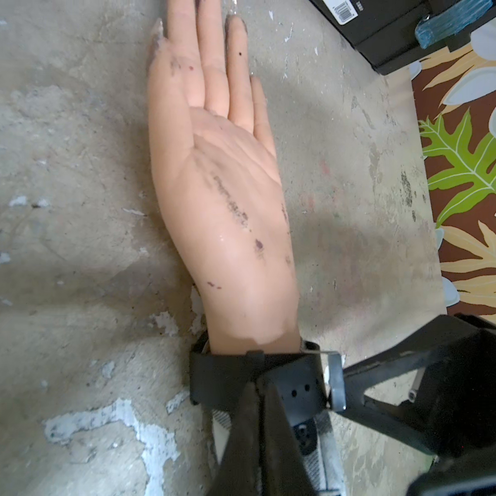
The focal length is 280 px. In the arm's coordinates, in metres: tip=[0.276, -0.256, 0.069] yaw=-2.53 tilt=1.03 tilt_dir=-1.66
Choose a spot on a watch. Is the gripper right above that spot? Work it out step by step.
Watch: pixel (224, 380)
Going straight down, the gripper lands at: (209, 387)
Error right in the image ≈ 0.003 m
Error up in the image ≈ 0.003 m
Image right, in the arm's axes = (cos(yaw), sin(yaw)) = (cos(-2.53), sin(-2.53)) = (-0.819, -0.574)
Image up, in the arm's axes = (-sin(yaw), cos(yaw)) = (0.574, -0.819)
Move = error right * image right + error up * image up = 0.003 * (-0.819, -0.574) + 0.003 * (0.574, -0.819) = (-0.001, -0.004) m
Goal = tip + move = (0.276, -0.256) + (-0.001, -0.004) = (0.275, -0.260) m
Length of the move = sqrt((-0.001)^2 + (-0.004)^2) = 0.004 m
Lined up (within 0.02 m)? 0.004 < 0.02, so yes
